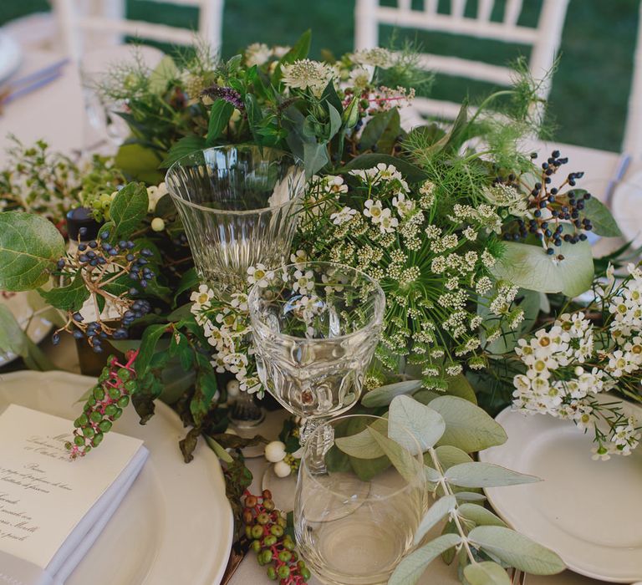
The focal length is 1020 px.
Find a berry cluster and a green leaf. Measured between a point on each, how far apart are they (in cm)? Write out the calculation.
Berry cluster: at (106, 288), depth ≈ 65.7 cm
Green leaf: at (517, 550), depth ≈ 57.4 cm
Offset across the image ≈ 29.0 cm
Depth offset = 65.7 − 57.4 = 8.3 cm
Straight-line distance = √(offset across the image² + depth offset²) = √(29.0² + 8.3²) = 30.2 cm
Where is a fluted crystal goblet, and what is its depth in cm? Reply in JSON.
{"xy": [315, 335], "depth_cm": 64.6}
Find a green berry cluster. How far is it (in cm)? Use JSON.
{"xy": [104, 405], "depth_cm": 63.3}
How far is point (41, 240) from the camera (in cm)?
64.9
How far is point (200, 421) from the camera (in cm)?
67.4
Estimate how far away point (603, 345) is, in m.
0.665
